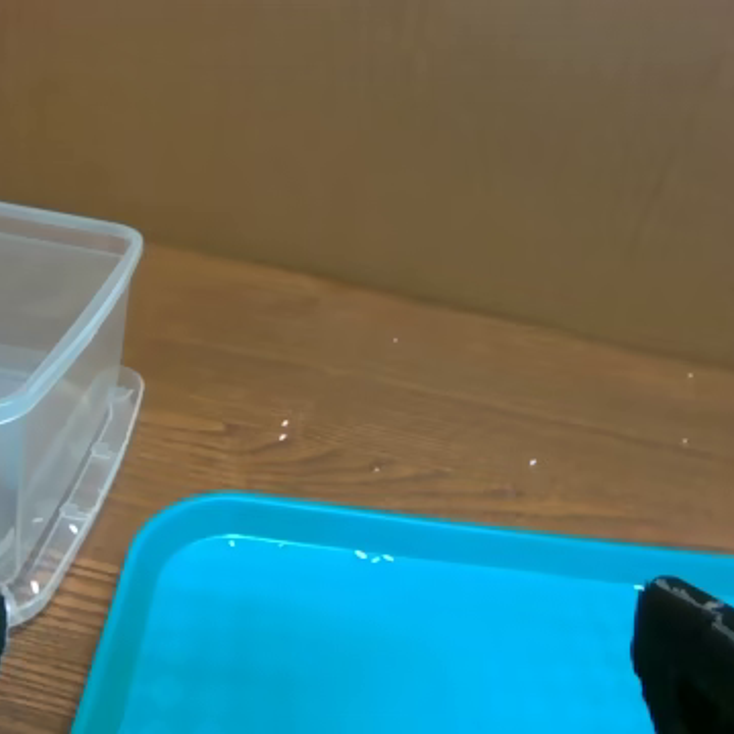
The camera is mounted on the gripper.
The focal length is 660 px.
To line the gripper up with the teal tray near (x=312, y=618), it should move 0.3 cm left and 14.6 cm down.
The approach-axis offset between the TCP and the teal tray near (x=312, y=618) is 13.4 cm.
